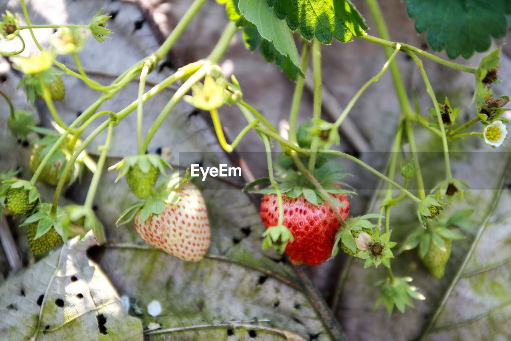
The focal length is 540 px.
the green unripe strawberry at (48, 167) physical width	12 millimetres
the strawberry calyx at (304, 185) estimated length	36 millimetres
deeper of the green sepal at (140, 164) and the green unripe strawberry at (48, 167)	the green unripe strawberry
the green stem at (338, 153) depth from viewpoint	174 millimetres
depth to the red strawberry at (306, 226)	182 millimetres
